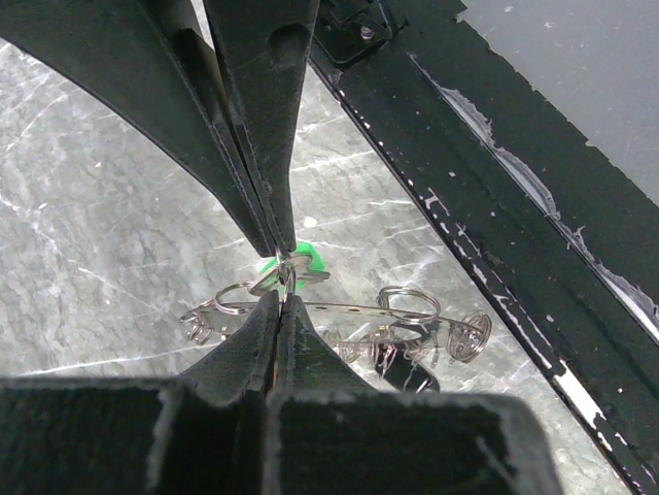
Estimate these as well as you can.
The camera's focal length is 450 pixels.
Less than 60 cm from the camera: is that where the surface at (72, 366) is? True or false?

true

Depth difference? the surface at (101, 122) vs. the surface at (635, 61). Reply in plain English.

About 9 cm further away.

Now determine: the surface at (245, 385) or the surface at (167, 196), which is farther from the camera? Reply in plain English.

The surface at (167, 196), by depth.

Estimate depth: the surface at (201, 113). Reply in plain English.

The depth is 8 cm.

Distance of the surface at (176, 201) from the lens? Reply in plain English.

About 37 cm from the camera.

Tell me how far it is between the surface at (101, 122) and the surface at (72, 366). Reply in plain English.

Around 23 cm.

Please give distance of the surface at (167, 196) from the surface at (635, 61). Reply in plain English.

About 37 cm, straight-line.

